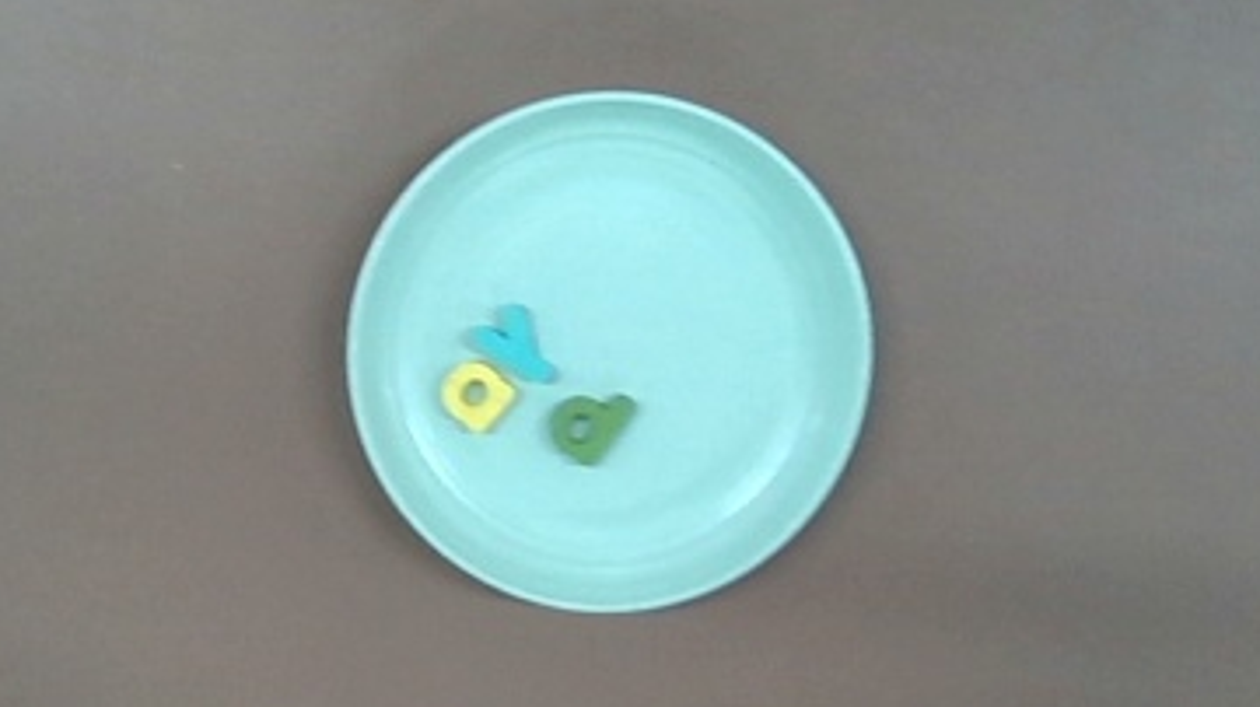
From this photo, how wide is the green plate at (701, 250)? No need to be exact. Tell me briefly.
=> Roughly 200 mm.
